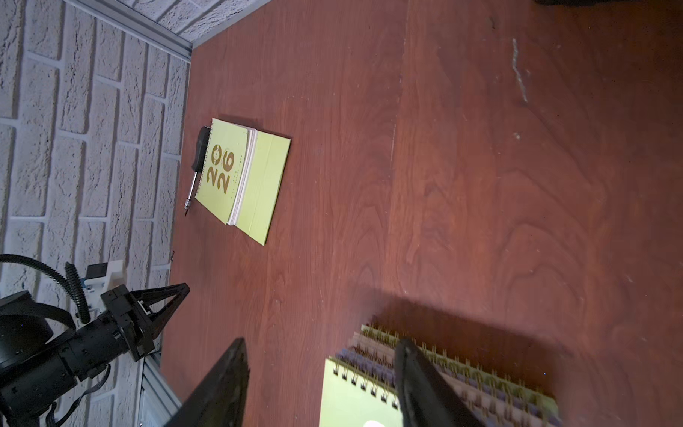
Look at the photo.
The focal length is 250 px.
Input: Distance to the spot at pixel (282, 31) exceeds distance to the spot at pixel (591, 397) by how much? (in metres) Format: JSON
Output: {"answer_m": 0.191}
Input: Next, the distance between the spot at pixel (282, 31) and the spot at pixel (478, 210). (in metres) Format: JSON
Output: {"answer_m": 0.362}
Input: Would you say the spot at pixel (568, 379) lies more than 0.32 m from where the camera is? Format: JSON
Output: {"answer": false}
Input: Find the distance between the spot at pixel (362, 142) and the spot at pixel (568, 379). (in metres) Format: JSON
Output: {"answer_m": 0.248}
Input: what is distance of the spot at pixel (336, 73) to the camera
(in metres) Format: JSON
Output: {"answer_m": 0.313}
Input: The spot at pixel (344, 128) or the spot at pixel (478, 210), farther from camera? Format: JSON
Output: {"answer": "spot at pixel (344, 128)"}
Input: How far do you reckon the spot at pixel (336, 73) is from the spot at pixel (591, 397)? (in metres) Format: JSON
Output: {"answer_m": 0.353}
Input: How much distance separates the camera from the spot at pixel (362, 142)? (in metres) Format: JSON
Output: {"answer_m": 0.288}
